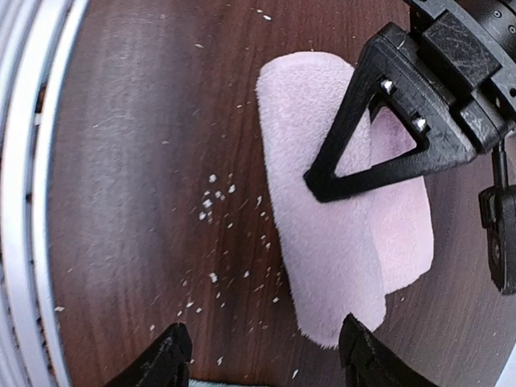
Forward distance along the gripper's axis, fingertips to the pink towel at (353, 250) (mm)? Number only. 51
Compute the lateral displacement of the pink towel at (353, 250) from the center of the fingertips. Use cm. right 4.7
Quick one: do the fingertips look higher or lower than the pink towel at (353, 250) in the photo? lower
